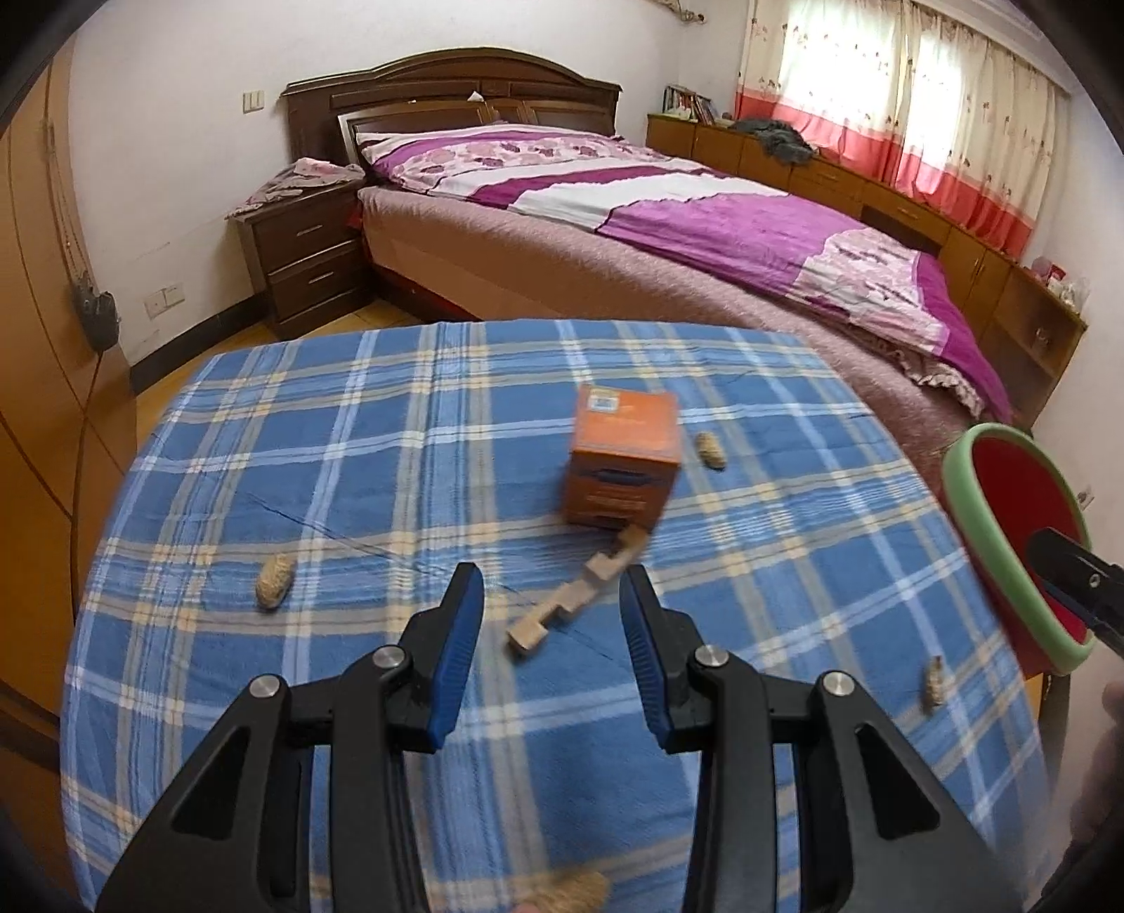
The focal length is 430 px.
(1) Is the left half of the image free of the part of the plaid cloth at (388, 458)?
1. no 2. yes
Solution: 1
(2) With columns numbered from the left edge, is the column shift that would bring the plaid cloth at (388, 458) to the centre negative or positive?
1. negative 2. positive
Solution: 2
